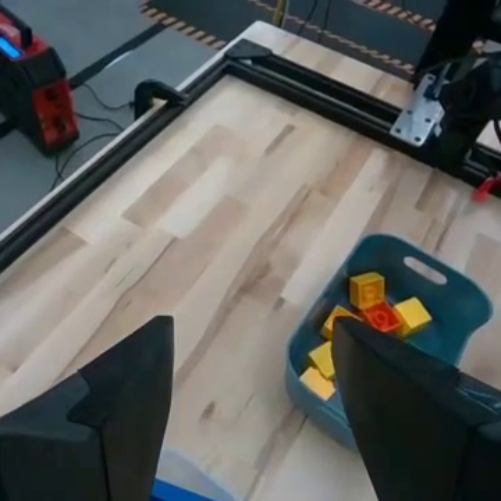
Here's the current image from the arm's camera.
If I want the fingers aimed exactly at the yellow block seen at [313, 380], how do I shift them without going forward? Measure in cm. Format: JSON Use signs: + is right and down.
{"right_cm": 8.4, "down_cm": 20.3}
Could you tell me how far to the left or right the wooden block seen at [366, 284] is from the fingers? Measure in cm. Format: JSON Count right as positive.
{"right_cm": 15.7}
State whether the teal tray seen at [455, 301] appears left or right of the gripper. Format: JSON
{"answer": "right"}
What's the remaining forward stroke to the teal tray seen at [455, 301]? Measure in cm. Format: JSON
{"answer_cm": 32.4}
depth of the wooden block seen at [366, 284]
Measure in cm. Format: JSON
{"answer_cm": 49.8}
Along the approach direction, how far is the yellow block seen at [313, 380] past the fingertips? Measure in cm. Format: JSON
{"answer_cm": 26.6}
